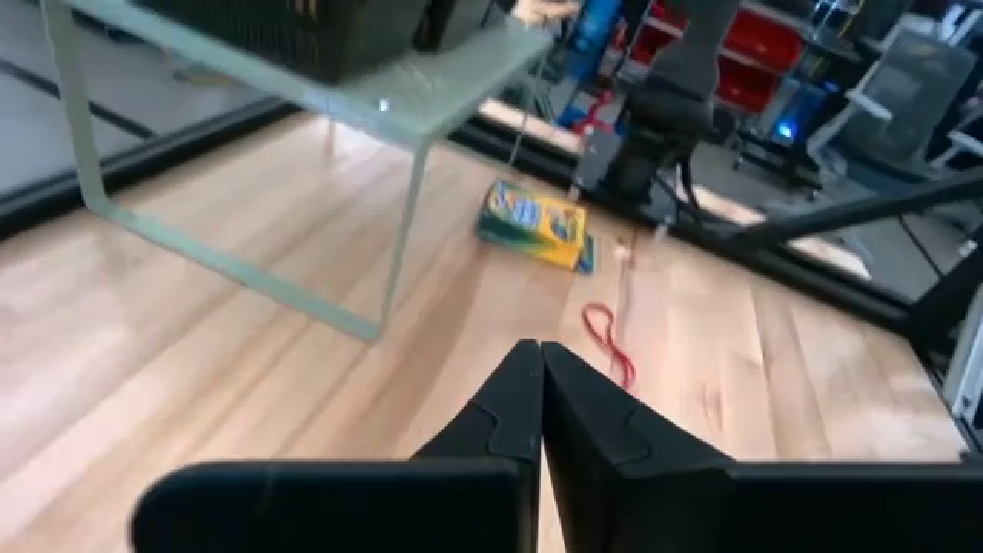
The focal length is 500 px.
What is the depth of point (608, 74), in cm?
337.9
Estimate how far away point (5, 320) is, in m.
0.27
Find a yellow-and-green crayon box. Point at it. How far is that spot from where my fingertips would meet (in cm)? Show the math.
Where the fingertips would meet: at (541, 368), depth ≈ 11.0 cm
Yellow-and-green crayon box: at (530, 221), depth ≈ 46.4 cm
Forward = object depth − fingertip depth = 46.4 − 11.0 = 35.4 cm
Right of the fingertips ≈ 2.3 cm
Down from the fingertips ≈ -7.4 cm
Total distance = √(forward² + right² + down²) = √(35.4² + 2.3² + (-7.4)²) = 36.2 cm
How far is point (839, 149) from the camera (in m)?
2.70
